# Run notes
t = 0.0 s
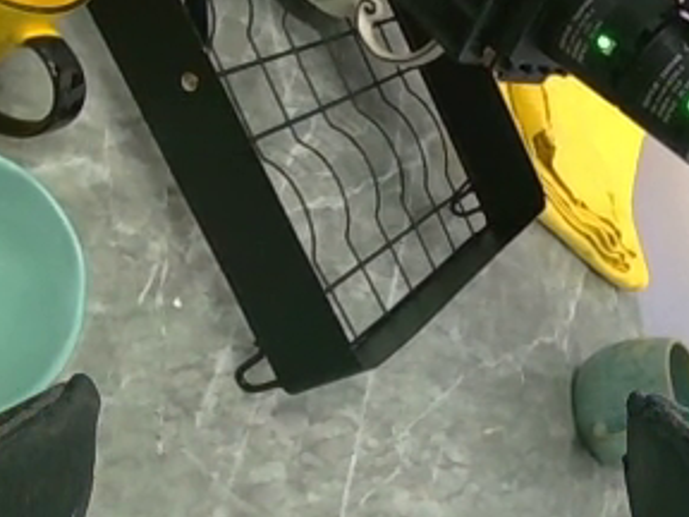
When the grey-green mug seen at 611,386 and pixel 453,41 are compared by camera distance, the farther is the grey-green mug seen at 611,386.
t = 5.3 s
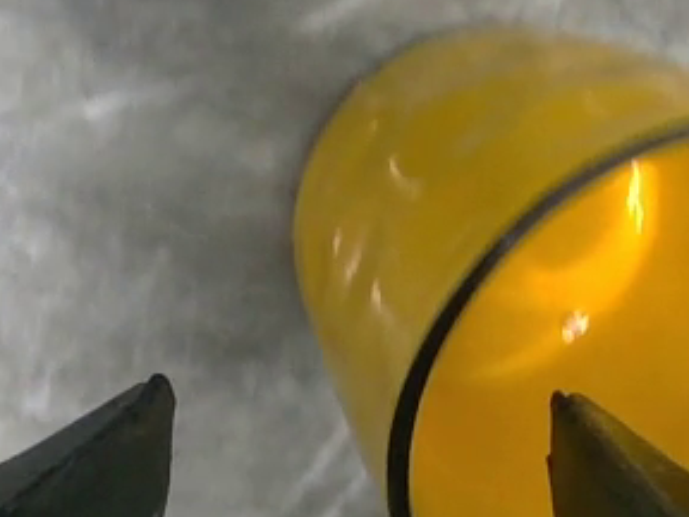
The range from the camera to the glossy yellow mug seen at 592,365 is 19.9 cm.
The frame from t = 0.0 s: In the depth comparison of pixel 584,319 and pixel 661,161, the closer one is pixel 584,319.
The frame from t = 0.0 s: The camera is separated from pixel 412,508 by 54.7 cm.
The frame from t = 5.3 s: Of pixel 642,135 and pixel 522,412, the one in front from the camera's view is pixel 642,135.
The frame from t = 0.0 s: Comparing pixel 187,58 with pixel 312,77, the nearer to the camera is pixel 187,58.
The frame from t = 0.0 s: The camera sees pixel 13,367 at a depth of 32.8 cm.
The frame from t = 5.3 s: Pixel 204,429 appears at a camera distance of 20.6 cm.
